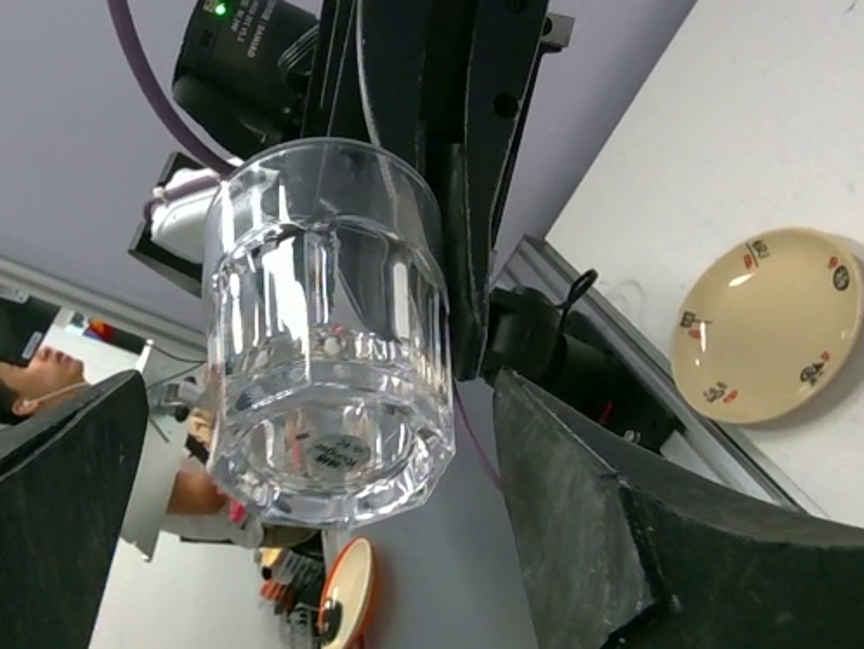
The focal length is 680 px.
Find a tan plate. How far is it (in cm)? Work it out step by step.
Position in the image: (769, 321)
Endpoints: (690, 404), (846, 248)
Span in the image = sqrt((846 - 690)^2 + (404 - 248)^2) = 221 px
True span: about 15.0 cm
Depth = focal length * true span / span in the image = 680 * 15.0 / 221 = 46.2 cm
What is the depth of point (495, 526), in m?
0.708
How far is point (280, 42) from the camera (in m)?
0.278
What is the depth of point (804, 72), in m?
0.565
